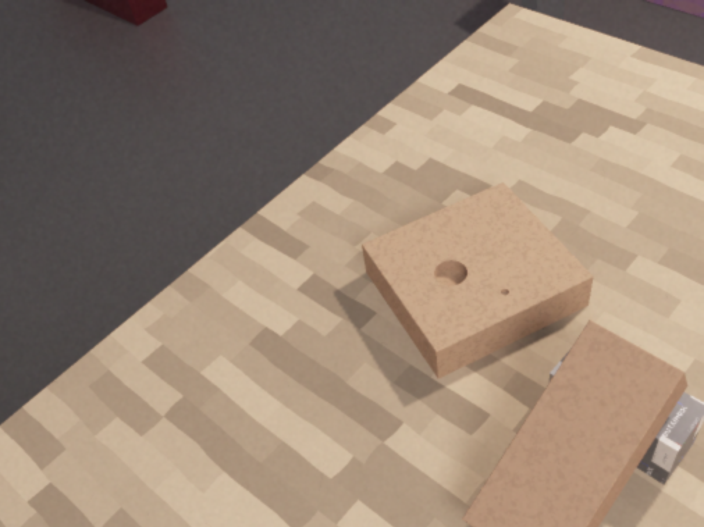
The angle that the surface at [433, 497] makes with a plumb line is 90 degrees.
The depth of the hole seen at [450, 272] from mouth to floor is 1.1 cm.
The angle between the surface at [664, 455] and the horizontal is 90 degrees.
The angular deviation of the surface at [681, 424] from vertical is 90 degrees.
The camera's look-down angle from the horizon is 48 degrees.
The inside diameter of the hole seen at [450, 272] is 2.4 cm.
